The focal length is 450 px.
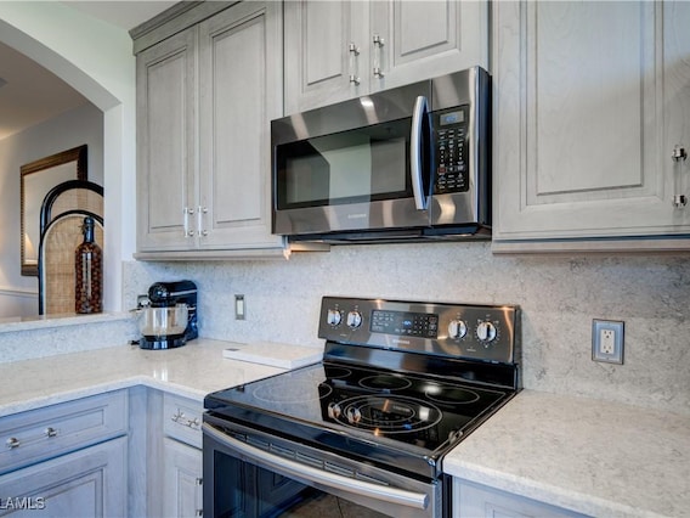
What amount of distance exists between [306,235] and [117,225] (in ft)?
3.94

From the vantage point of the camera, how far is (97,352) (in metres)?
2.03

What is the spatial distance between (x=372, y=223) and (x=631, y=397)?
0.86 meters

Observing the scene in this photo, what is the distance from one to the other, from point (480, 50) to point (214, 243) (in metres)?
1.20

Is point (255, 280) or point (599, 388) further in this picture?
point (255, 280)

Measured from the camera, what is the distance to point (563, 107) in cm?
104

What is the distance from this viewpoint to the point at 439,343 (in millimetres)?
1451

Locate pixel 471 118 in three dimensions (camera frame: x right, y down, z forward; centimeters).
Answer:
(33, -36, 114)

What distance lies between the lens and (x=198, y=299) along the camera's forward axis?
2319mm

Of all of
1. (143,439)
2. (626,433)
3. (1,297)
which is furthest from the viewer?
(1,297)

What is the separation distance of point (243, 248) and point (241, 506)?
34.5 inches

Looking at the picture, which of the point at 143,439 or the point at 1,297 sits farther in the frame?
the point at 1,297

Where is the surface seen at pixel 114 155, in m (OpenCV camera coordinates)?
(-1.14, -0.52, 2.23)

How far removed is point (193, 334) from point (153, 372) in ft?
2.10

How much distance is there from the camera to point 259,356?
5.61 feet

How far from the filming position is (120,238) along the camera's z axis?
221 centimetres

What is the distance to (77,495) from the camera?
4.82ft

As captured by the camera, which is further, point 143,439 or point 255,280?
point 255,280

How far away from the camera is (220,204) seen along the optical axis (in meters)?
1.79

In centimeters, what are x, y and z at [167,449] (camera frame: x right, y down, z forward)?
(-61, 65, 154)

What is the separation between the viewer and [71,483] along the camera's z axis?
1.46m

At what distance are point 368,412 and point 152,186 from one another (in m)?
1.53

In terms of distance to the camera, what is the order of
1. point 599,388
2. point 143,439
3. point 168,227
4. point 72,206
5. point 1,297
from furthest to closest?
point 1,297, point 72,206, point 168,227, point 143,439, point 599,388
